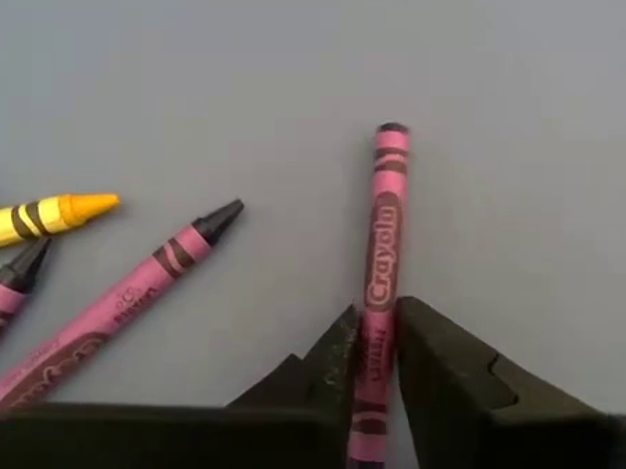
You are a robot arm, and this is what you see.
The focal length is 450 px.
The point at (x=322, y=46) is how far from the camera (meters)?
0.122 meters
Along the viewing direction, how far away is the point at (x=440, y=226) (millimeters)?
109 millimeters
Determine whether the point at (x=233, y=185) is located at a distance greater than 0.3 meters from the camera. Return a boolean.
false
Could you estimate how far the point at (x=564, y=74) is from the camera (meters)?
0.120 meters
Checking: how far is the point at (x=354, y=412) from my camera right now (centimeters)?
9.0 centimeters
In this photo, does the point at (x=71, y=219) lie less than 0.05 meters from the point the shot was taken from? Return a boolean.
false
